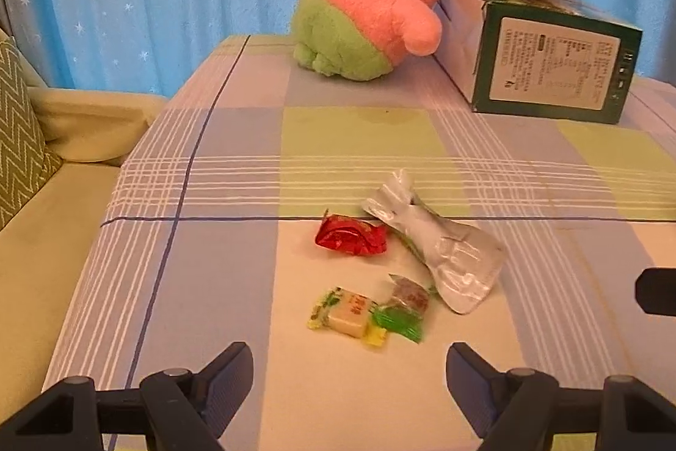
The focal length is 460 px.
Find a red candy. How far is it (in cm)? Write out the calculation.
Location: (348, 235)
Edge pixels: (319, 229), (386, 243)
Apparent size = √((386 - 319)² + (243 - 229)²) = 68 px
Physical size ≈ 4.5 cm
Depth = focal length · physical size / apparent size = 460 · 4.5 / 68 = 30.4 cm
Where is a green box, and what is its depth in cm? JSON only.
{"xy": [554, 55], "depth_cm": 42.6}
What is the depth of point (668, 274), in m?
0.153
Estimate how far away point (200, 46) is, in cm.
91.1
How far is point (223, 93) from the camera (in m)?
0.476
